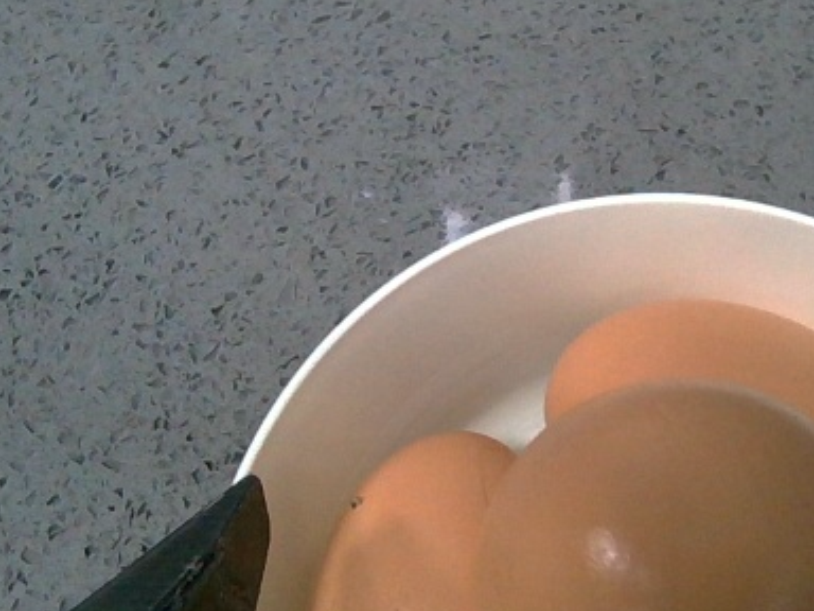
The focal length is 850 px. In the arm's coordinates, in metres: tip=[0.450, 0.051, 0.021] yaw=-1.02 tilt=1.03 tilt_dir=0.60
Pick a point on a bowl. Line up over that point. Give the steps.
Bowl: at (452, 348)
Where the gripper would land: (593, 501)
Offset right in the image: about -0.020 m
Offset up in the image: about 0.028 m
Image right, in the arm's axes = (cos(yaw), sin(yaw)) = (cos(-1.02), sin(-1.02)) = (0.523, -0.852)
Image up, in the arm's axes = (-sin(yaw), cos(yaw)) = (0.852, 0.523)
Move = offset right * image right + offset up * image up = -0.020 * (0.523, -0.852) + 0.028 * (0.852, 0.523) = (0.013, 0.032) m
Target = tip + move = (0.450, 0.051) + (0.013, 0.032) = (0.463, 0.083) m
Distance to move = sqrt(0.013^2 + 0.032^2) = 0.035 m
Lined up before the move (within 0.02 m)? 0.035 >= 0.02, so no
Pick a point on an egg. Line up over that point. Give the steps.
Egg: at (692, 603)
Where the gripper would land: (593, 501)
Offset right in the image: about 0.008 m
Offset up in the image: about -0.017 m
Image right, in the arm's axes = (cos(yaw), sin(yaw)) = (cos(-1.02), sin(-1.02)) = (0.523, -0.852)
Image up, in the arm's axes = (-sin(yaw), cos(yaw)) = (0.852, 0.523)
Move = offset right * image right + offset up * image up = 0.008 * (0.523, -0.852) + (-0.017) * (0.852, 0.523) = (-0.010, -0.016) m
Target = tip + move = (0.450, 0.051) + (-0.010, -0.016) = (0.440, 0.035) m
Distance to move = sqrt((-0.010)^2 + (-0.016)^2) = 0.019 m
Lined up before the move (within 0.02 m)? 0.019 < 0.02, so yes
